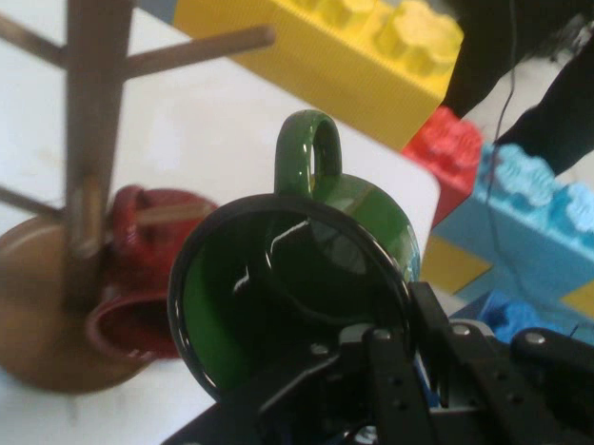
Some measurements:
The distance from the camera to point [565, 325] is 121 cm.
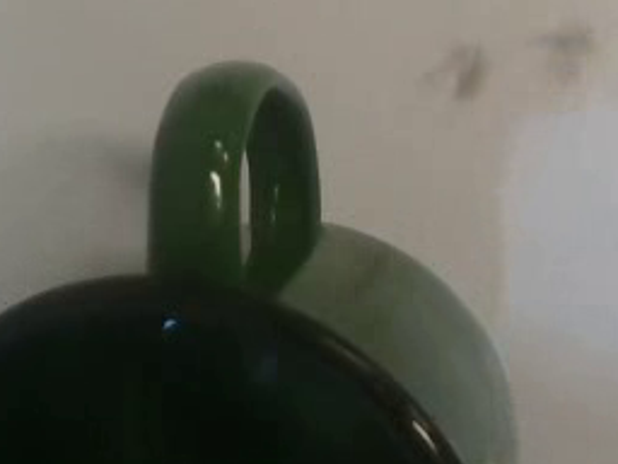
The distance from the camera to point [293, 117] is 23 cm.
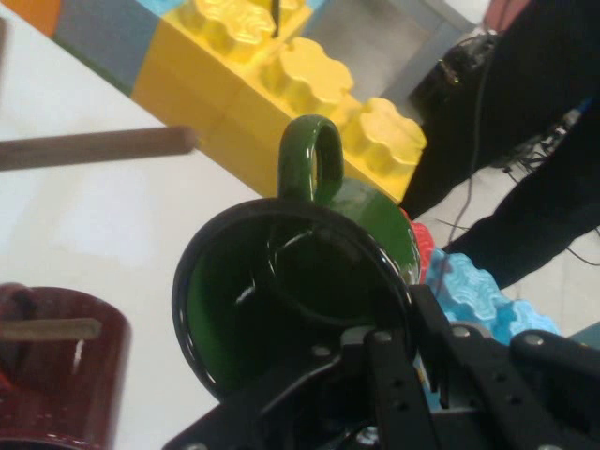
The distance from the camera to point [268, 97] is 85 cm.
